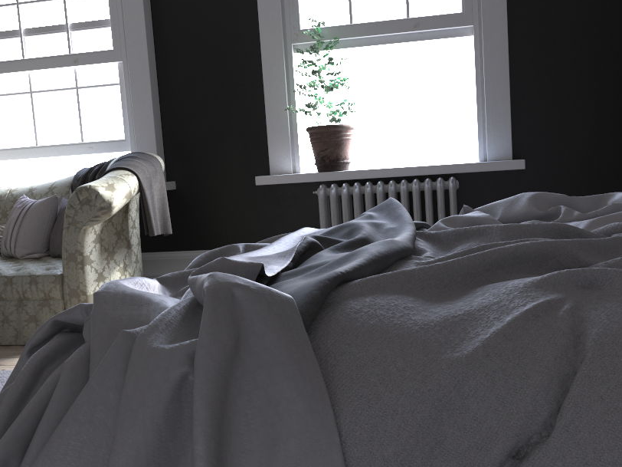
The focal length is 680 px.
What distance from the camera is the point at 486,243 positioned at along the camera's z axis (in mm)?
2058

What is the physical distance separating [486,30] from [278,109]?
165cm

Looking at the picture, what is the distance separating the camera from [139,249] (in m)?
4.79

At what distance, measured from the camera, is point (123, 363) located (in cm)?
126

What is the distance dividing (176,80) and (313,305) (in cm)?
458

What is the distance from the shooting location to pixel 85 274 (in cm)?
408

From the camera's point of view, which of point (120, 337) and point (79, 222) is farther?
point (79, 222)

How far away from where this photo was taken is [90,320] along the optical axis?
145 cm

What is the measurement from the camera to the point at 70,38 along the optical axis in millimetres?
5637

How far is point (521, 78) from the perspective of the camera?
16.3ft

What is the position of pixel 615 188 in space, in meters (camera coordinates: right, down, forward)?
(2.23, -0.33, 4.92)

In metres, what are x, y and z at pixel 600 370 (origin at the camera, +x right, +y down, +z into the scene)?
(0.50, 0.23, 1.15)

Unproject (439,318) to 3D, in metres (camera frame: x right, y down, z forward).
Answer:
(0.25, 0.17, 1.32)

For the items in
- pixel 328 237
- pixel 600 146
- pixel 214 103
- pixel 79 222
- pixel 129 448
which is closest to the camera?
pixel 129 448

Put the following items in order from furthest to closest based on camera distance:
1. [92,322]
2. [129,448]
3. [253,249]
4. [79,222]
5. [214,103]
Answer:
1. [214,103]
2. [79,222]
3. [253,249]
4. [92,322]
5. [129,448]

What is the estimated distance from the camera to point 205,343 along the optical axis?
3.87 ft

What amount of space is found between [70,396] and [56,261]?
340cm

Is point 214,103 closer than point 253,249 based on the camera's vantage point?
No

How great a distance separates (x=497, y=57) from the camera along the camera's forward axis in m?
4.87

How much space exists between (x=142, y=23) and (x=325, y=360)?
4771 millimetres

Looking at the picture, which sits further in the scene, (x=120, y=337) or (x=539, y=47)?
(x=539, y=47)

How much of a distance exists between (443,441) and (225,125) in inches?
182

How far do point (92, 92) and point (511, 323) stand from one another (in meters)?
5.14
